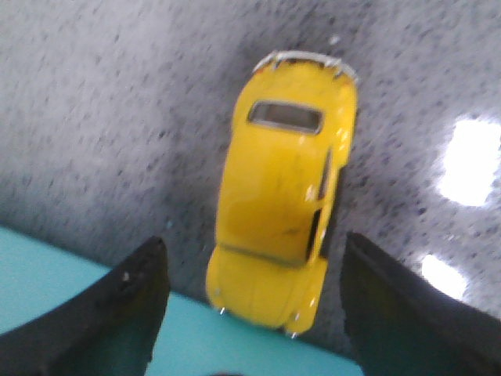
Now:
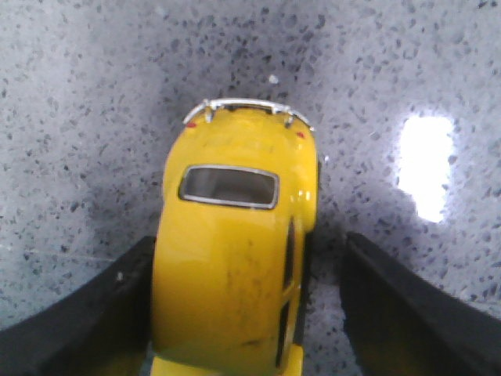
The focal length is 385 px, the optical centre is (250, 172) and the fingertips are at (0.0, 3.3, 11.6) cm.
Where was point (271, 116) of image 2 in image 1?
[323, 69]
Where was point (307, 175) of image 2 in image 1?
[346, 117]
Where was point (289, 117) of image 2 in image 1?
[337, 70]
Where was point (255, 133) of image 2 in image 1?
[310, 79]
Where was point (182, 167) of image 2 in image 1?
[251, 100]
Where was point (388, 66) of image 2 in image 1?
[431, 34]
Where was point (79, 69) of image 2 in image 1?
[179, 20]
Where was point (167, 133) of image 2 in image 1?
[242, 79]
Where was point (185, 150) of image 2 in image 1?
[255, 88]
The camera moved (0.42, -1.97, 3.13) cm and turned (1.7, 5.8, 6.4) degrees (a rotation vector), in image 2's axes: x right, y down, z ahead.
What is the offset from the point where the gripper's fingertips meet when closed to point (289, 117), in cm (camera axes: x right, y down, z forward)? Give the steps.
Match in image 1: (337, 70)
Lens distortion: small
With the camera's turn undone = (337, 70) rotated by (-1.7, -5.8, -6.4) degrees = (285, 77)
Shift in y = 77 - 117 = -40 px
Pixels from centre = 77 - 172 = -95 px
Depth = (focal length × move down - pixels from centre × move ahead) / shift = (385 × (-1.97) - (-95) × 3.13) / (-40) = (-758.45 - (-297.35)) / (-40) = -461.1 / (-40) = 11.5 cm
Right of the camera = (x - centre x) × depth / focal length = (289 - 250) × 11.5 / 385 = 1.2 cm
Down from the camera = (y - centre y) × depth / focal length = (117 - 172) × 11.5 / 385 = -1.6 cm
From the fingertips = (right, down, depth) - fingertips = (1.2, -1.6, 11.5) - (0.0, 3.3, 11.6) = (1.2, -4.9, -0.1) cm
Would closing now pinch that exact spot? no
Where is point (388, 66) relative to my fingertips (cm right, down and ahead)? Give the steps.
Match in image 1: (431, 34)
Lens distortion: small
With the camera's turn undone = (431, 34) rotated by (-1.7, -5.8, -6.4) degrees = (369, 36)
Shift in y = 36 - 66 = -30 px
Pixels from centre = 36 - 172 = -136 px
Depth = (focal length × move down - pixels from centre × move ahead) / shift = (385 × (-1.97) - (-136) × 3.13) / (-30) = (-758.45 - (-425.68)) / (-30) = -332.77 / (-30) = 11.1 cm
Right of the camera = (x - centre x) × depth / focal length = (388 - 250) × 11.1 / 385 = 4.0 cm
Down from the camera = (y - centre y) × depth / focal length = (66 - 172) × 11.1 / 385 = -3.1 cm
From the fingertips = (right, down, depth) - fingertips = (4.0, -3.1, 11.1) - (0.0, 3.3, 11.6) = (4.0, -6.4, -0.5) cm
Would closing now pinch that exact spot? no
